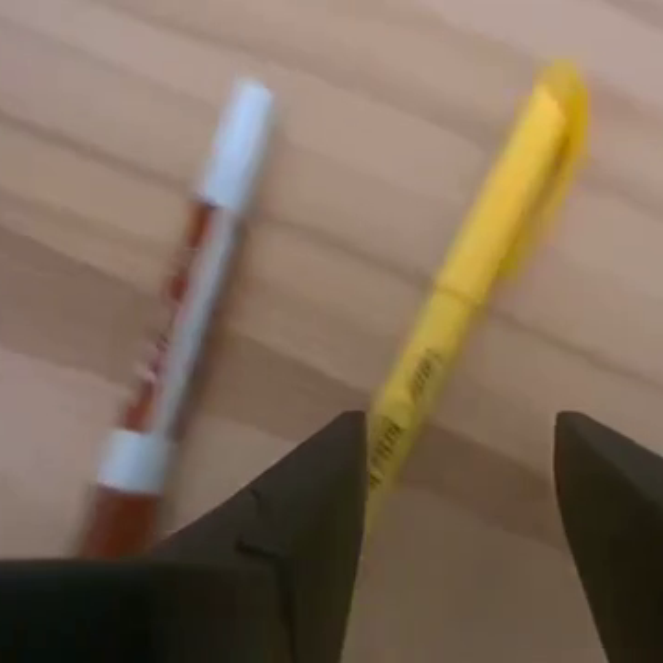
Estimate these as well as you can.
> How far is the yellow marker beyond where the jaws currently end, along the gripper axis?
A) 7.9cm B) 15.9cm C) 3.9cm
C
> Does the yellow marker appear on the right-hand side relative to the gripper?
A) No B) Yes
B
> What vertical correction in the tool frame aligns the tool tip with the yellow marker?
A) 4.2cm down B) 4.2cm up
B
